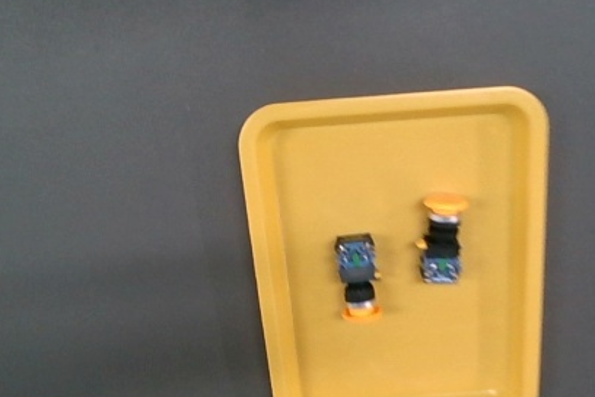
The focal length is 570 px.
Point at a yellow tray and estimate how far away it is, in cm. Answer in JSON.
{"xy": [448, 361], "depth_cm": 58.3}
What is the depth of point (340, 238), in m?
0.533
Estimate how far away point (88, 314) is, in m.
0.572
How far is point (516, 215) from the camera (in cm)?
52.4
